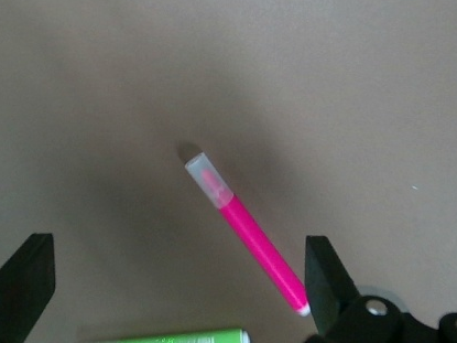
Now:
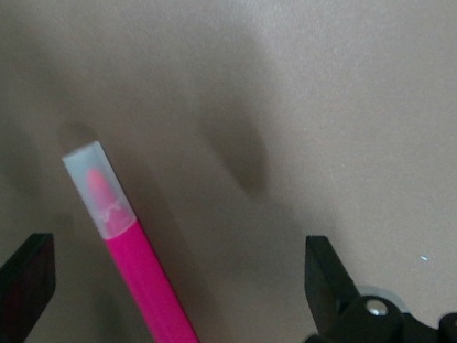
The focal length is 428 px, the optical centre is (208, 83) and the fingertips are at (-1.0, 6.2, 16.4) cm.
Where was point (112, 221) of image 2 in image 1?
[221, 197]
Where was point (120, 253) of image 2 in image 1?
[230, 216]
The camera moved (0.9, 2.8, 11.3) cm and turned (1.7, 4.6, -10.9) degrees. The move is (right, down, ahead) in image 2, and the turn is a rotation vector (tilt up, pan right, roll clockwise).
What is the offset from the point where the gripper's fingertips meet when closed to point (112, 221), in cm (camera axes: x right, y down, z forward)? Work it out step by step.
Same point in image 1: (221, 197)
Lens distortion: small
Corrected for the turn = (221, 197) rotated by (-1.7, -4.6, 10.9) degrees = (164, 208)
Shift in x = 164 - 112 = 52 px
Pixels from centre = 164 - 208 = -44 px
Depth = (focal length * move right - pixels from centre * move ahead) / shift = (428 * 0.9 - (-44) * 11.3) / 52 = (385.2 - (-497.2)) / 52 = 882.4 / 52 = 17.0 cm
Right of the camera = (x - centre x) * depth / focal length = (112 - 208) * 17.0 / 428 = -3.8 cm
Down from the camera = (y - centre y) * depth / focal length = (221 - 83) * 17.0 / 428 = 5.5 cm
From the fingertips = (right, down, depth) - fingertips = (-3.8, 5.5, 17.0) - (-1.0, 6.2, 16.4) = (-2.8, -0.7, 0.6) cm
Between the fingers? maybe
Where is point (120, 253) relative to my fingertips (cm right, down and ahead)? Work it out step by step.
Same point in image 1: (230, 216)
Lens distortion: small
Corrected for the turn = (230, 216) rotated by (-1.7, -4.6, 10.9) degrees = (169, 229)
Shift in x = 169 - 120 = 49 px
Pixels from centre = 169 - 208 = -39 px
Depth = (focal length * move right - pixels from centre * move ahead) / shift = (428 * 0.9 - (-39) * 11.3) / 49 = (385.2 - (-440.7)) / 49 = 825.9 / 49 = 16.9 cm
Right of the camera = (x - centre x) * depth / focal length = (120 - 208) * 16.9 / 428 = -3.5 cm
Down from the camera = (y - centre y) * depth / focal length = (253 - 83) * 16.9 / 428 = 6.7 cm
From the fingertips = (right, down, depth) - fingertips = (-3.5, 6.7, 16.9) - (-1.0, 6.2, 16.4) = (-2.5, 0.5, 0.5) cm
Between the fingers? maybe
